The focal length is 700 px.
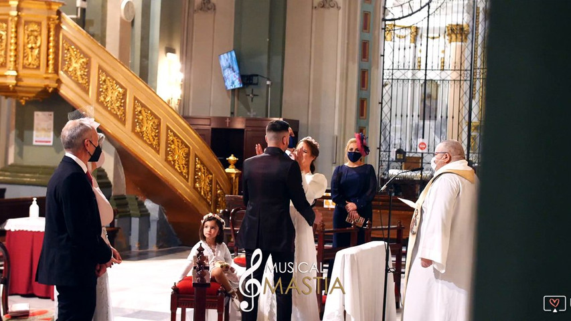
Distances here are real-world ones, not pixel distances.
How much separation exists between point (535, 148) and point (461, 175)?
15.4ft

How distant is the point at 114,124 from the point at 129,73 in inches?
31.3

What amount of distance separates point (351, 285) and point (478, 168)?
499 centimetres

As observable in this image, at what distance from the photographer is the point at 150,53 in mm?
14883

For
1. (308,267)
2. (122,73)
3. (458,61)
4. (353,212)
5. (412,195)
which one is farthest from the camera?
(458,61)

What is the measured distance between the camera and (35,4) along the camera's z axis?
31.4ft

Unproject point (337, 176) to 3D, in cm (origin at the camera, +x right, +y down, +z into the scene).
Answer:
(56, 17, 764)

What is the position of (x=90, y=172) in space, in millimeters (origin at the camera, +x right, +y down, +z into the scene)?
(-1351, 81, 4840)

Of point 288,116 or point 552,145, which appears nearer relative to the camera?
point 552,145

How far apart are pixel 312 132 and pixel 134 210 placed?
642cm

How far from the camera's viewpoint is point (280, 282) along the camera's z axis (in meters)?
5.54

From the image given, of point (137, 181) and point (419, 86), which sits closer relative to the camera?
point (137, 181)

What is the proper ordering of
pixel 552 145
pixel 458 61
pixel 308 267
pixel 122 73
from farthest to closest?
pixel 458 61 → pixel 122 73 → pixel 308 267 → pixel 552 145

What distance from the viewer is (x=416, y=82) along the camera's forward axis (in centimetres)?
2164

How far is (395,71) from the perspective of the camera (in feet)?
70.9

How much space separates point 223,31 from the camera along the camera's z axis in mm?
17062

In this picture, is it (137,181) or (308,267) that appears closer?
(308,267)

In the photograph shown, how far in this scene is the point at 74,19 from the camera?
11305 mm

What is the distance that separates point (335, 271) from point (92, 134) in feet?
7.18

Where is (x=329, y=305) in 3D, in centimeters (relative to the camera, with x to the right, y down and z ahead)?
(35, 117, 559)

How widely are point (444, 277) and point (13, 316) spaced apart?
13.2 feet

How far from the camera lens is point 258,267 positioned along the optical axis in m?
5.54

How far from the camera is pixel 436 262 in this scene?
5.06 m
